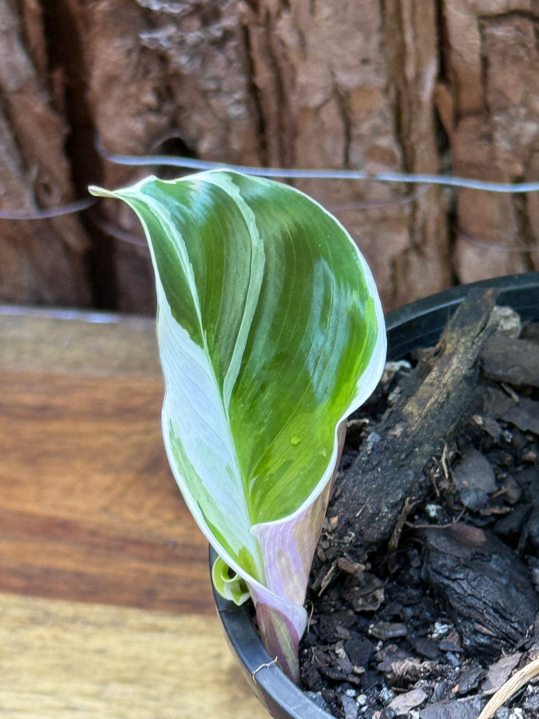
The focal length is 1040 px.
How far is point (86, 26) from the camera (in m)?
0.33
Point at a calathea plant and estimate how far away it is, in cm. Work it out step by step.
Pixel: (256, 372)
Edges: (238, 174), (292, 677)
Apparent size = sqrt((292 - 238)^2 + (677 - 174)^2) = 506 px
Physical size: about 10.4 cm
Depth = focal length * physical size / apparent size = 1040 * 10.4 / 506 = 21.4 cm
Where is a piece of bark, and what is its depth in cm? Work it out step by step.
Pixel: (412, 431)
Edges: (345, 543), (494, 291)
Apparent size = sqrt((494 - 345)^2 + (543 - 291)^2) = 293 px
Physical size: about 7.2 cm
Depth = focal length * physical size / apparent size = 1040 * 7.2 / 293 = 25.6 cm
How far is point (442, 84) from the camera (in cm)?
31.0
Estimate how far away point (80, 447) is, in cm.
36.3
